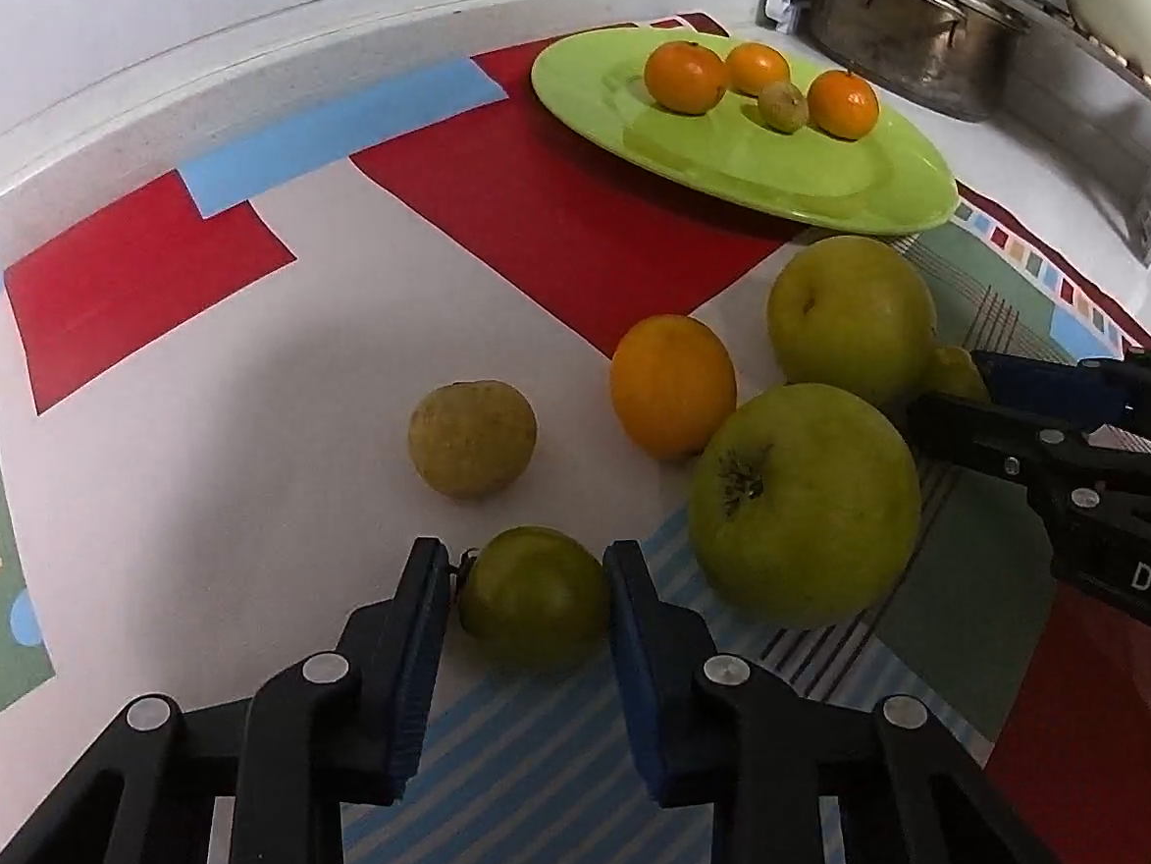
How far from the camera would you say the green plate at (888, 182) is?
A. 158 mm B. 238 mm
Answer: B
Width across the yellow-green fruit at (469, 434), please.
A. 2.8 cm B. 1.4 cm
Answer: A
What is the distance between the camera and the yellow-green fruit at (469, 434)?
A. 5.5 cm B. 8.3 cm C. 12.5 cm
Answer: C
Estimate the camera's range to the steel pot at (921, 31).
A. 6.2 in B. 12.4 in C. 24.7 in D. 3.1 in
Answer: B
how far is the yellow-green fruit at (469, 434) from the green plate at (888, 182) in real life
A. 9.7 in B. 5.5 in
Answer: A
